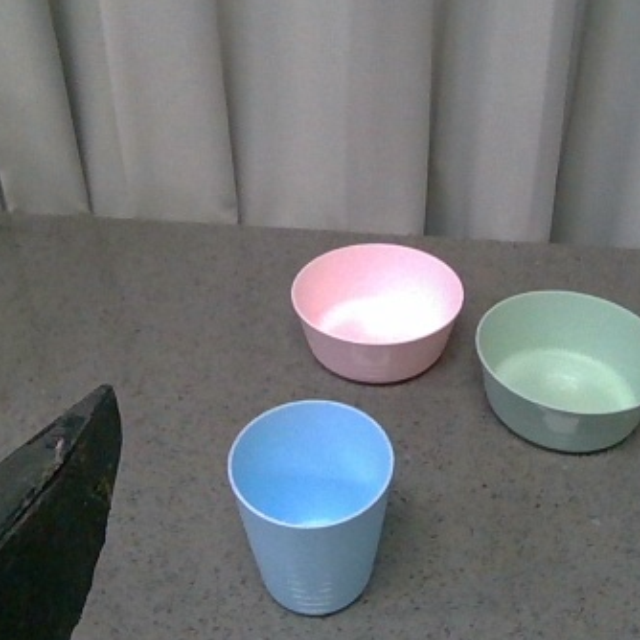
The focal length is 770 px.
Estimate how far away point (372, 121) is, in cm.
63.4
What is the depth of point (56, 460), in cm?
8.2
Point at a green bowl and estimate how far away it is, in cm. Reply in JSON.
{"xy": [573, 365], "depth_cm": 52.6}
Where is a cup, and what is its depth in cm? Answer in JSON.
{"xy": [309, 466], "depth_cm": 40.2}
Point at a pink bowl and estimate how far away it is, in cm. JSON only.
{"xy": [378, 307], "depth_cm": 58.5}
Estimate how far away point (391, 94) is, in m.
0.623
